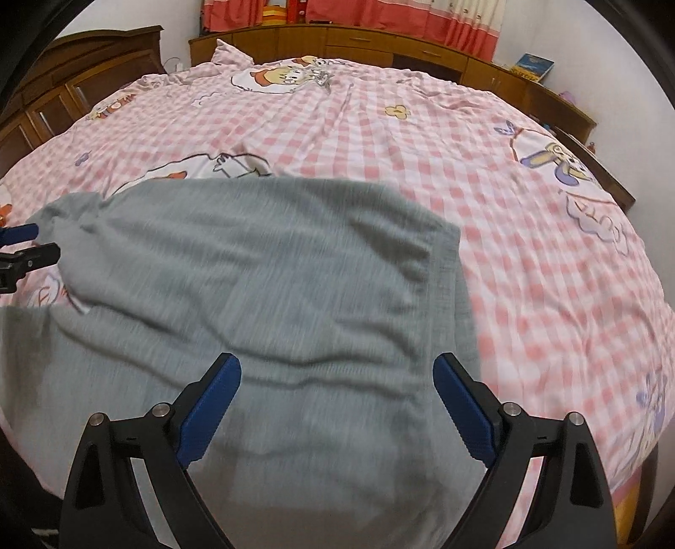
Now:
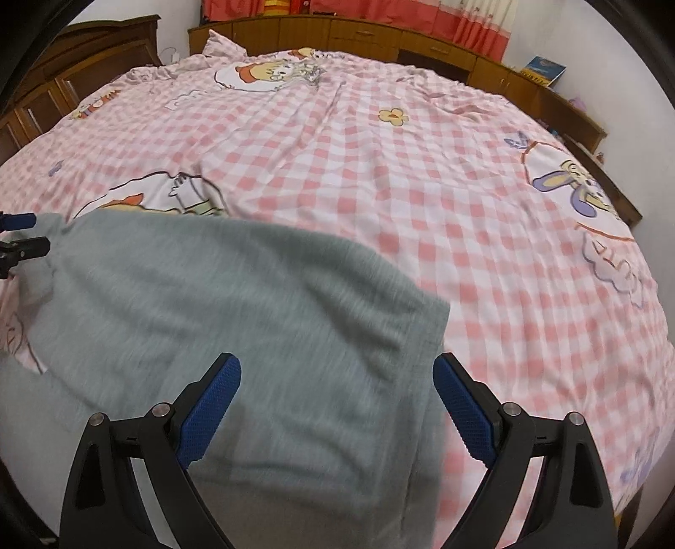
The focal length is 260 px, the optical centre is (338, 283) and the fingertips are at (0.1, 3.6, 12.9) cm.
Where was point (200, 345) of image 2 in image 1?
[261, 272]
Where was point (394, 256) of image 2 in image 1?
[413, 200]
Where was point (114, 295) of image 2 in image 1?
[175, 238]
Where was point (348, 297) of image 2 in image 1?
[384, 224]
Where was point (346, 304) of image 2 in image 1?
[384, 229]
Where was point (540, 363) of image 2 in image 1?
[540, 287]
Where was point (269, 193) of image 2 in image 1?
[307, 165]
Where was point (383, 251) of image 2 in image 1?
[405, 196]
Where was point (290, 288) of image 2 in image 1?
[336, 225]
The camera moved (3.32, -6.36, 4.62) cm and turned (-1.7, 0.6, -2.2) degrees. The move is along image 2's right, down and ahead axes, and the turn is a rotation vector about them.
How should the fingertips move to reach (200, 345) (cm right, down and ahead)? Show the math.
Same point in image 1: (261, 272)
Lens distortion: too large to triangulate
Estimated depth ≈ 16.3 cm
Right of the camera ≈ -9.8 cm
Down from the camera ≈ 4.4 cm
Offset = (right, down, depth) - fingertips = (-9.8, 4.4, 16.3) - (0.1, 3.6, 12.9) = (-9.9, 0.8, 3.4) cm
Between the fingers? no
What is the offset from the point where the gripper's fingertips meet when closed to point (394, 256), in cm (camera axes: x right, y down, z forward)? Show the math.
Same point in image 1: (413, 200)
Lens distortion: too large to triangulate
Estimated depth ≈ 20.9 cm
Right of the camera = (x - centre x) × depth / focal length = (394 - 338) × 20.9 / 260 = 4.5 cm
Down from the camera = (y - centre y) × depth / focal length = (256 - 283) × 20.9 / 260 = -2.2 cm
Offset = (right, down, depth) - fingertips = (4.5, -2.2, 20.9) - (0.1, 3.6, 12.9) = (4.4, -5.8, 8.0) cm
Between the fingers? no
